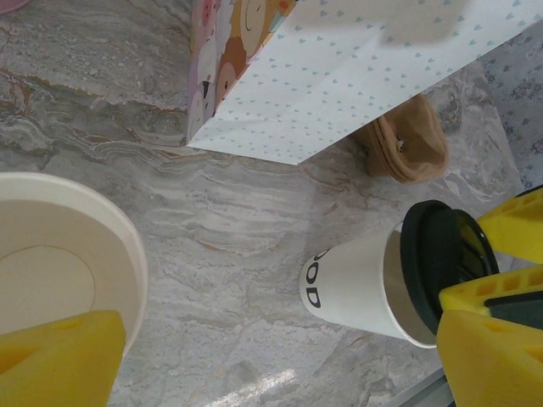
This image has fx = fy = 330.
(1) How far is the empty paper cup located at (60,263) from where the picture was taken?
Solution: Looks like 20.8 centimetres.
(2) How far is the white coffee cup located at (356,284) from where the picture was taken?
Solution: Looks like 22.8 centimetres.
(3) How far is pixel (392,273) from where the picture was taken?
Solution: Looks like 20.8 centimetres.
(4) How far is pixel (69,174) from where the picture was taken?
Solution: Looks like 22.9 centimetres.
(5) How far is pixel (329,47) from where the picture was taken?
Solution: Looks like 17.8 centimetres.
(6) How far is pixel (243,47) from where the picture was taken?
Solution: Looks like 19.0 centimetres.
